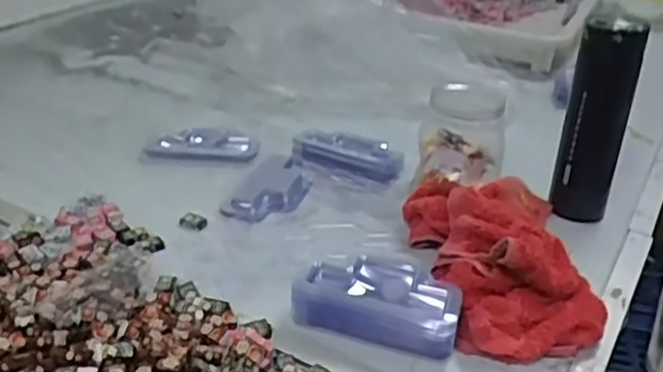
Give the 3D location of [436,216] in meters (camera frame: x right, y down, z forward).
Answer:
(0.105, 0.030, 0.675)

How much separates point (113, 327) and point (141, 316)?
0.026 meters

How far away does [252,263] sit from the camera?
64.9cm

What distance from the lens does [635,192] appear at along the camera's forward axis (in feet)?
2.848

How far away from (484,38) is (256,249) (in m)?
0.670

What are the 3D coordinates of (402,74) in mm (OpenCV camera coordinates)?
(100, -156, 950)

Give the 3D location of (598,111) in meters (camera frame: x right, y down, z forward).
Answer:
(0.347, -0.097, 0.877)

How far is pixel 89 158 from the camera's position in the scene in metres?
0.809

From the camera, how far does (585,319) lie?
1.891ft

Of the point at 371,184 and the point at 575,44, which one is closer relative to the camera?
the point at 371,184

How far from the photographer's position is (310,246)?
2.229ft

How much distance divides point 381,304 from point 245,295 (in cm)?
13.4

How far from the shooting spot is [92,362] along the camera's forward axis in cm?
49.6

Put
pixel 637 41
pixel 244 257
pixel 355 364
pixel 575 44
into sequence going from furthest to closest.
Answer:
pixel 575 44 → pixel 637 41 → pixel 244 257 → pixel 355 364

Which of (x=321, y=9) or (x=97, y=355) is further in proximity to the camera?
(x=321, y=9)

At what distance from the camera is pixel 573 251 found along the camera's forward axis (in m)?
0.800

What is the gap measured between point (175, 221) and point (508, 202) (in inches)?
13.83

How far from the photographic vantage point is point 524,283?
1.921 feet

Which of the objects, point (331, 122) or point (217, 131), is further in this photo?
point (331, 122)

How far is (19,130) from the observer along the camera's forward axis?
866 millimetres

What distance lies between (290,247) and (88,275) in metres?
0.191

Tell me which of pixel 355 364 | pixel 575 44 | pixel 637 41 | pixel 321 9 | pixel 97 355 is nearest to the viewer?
pixel 97 355

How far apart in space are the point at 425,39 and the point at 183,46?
0.425 m
